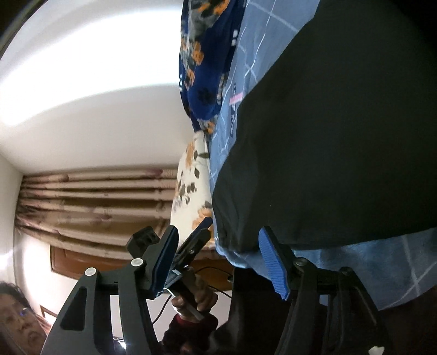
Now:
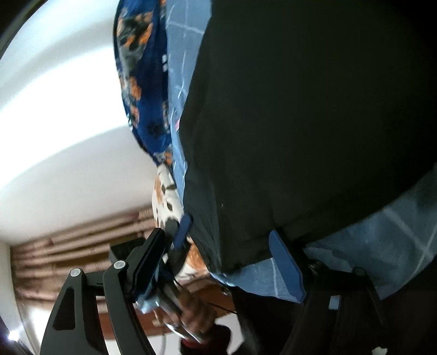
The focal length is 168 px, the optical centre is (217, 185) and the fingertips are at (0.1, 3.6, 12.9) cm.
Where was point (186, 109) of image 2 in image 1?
[256, 92]
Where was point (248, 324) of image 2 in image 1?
[240, 310]
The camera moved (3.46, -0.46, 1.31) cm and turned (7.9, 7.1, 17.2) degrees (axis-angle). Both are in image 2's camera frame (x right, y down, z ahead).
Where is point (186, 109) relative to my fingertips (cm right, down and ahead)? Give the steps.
In image 1: (256, 92)
Lens distortion: too large to triangulate
Depth by eye ≈ 21.2 cm
Right of the camera ≈ -4.3 cm
Down from the camera ≈ -10.4 cm
Offset = (right, down, depth) − fingertips = (-4.3, -10.4, 21.2) − (0.1, 3.6, 12.9) = (-4.4, -14.0, 8.3) cm
Would the fingertips close on that exact spot? no
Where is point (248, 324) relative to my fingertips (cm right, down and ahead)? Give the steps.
In image 1: (240, 310)
Lens distortion: too large to triangulate
Depth by eye ≈ 23.3 cm
Right of the camera ≈ 5.9 cm
Down from the camera ≈ 26.2 cm
Offset = (right, down, depth) − fingertips = (5.9, 26.2, 23.3) − (0.1, 3.6, 12.9) = (5.8, 22.6, 10.4) cm
Would the fingertips close on that exact spot? no
